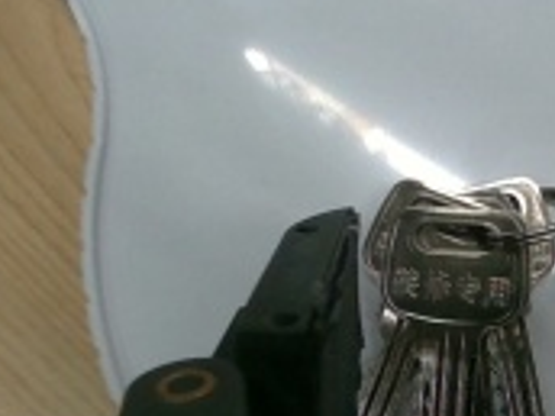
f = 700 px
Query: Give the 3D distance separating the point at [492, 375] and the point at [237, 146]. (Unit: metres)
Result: Estimated: 0.067 m.
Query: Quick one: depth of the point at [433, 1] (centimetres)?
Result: It's roughly 13.8 cm from the lens.
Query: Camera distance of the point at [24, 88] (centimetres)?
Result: The depth is 16.6 cm.
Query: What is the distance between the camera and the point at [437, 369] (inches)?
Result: Roughly 3.9 in from the viewpoint.
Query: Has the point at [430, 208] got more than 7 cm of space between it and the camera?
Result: Yes
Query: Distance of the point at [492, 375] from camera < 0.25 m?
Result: Yes
